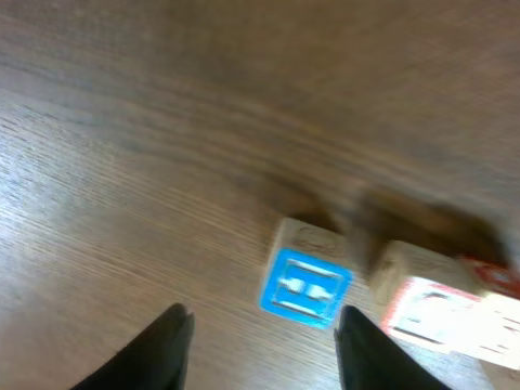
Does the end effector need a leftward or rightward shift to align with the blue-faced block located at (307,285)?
Right!
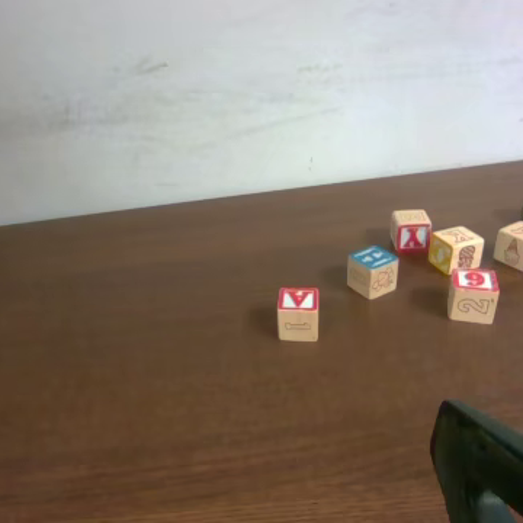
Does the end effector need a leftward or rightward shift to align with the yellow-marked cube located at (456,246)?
Right!
